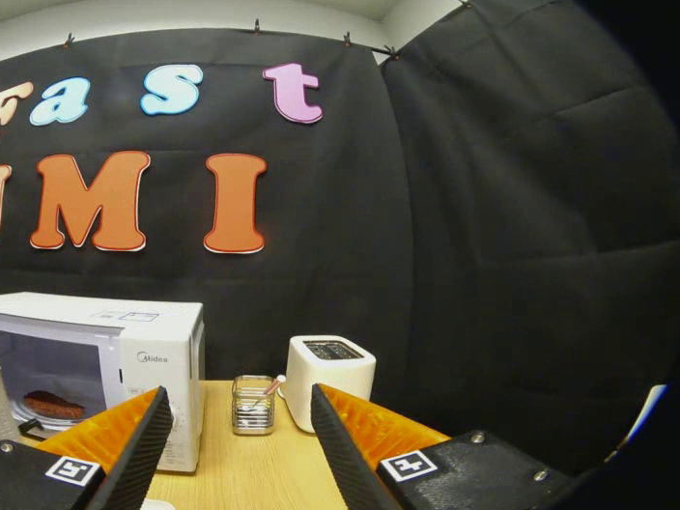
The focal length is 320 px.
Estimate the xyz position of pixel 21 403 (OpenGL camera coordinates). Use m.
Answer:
(-0.482, -0.297, -0.233)

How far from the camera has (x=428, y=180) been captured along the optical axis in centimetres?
90.3

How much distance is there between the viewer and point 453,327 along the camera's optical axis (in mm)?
775

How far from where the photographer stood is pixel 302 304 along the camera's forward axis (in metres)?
0.78

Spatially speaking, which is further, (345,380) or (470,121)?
(470,121)

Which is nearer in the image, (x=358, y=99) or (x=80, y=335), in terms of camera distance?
(x=80, y=335)

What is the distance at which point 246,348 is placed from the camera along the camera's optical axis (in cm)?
71.6

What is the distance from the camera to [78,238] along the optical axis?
0.55 meters

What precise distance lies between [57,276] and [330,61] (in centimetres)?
116.7

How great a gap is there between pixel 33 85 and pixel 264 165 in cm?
88.3

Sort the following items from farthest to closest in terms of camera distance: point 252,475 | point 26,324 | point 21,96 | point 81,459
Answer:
point 21,96
point 252,475
point 26,324
point 81,459

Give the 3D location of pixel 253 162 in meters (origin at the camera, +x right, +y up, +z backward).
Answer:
(-0.214, 0.275, -0.746)

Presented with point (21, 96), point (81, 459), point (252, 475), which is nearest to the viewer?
point (81, 459)

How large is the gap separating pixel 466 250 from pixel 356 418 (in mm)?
744

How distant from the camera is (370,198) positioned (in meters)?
0.88

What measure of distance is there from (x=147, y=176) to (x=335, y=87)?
26.84 inches

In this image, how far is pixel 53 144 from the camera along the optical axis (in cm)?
51.1

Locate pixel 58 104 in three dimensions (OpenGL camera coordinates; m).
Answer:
(-0.774, 0.536, -0.510)

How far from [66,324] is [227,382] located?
0.49 meters

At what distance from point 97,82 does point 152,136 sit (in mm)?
331

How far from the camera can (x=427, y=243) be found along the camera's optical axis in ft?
2.93

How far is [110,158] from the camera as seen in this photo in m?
0.59

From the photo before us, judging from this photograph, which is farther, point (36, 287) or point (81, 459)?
point (36, 287)
